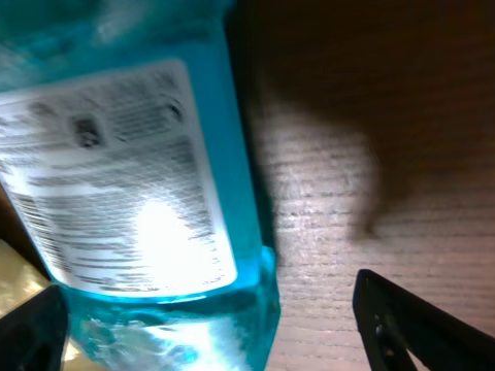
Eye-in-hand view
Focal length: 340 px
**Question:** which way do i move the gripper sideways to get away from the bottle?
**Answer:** right

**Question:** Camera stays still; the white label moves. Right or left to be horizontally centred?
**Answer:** right

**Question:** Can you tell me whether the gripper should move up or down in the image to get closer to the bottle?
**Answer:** up

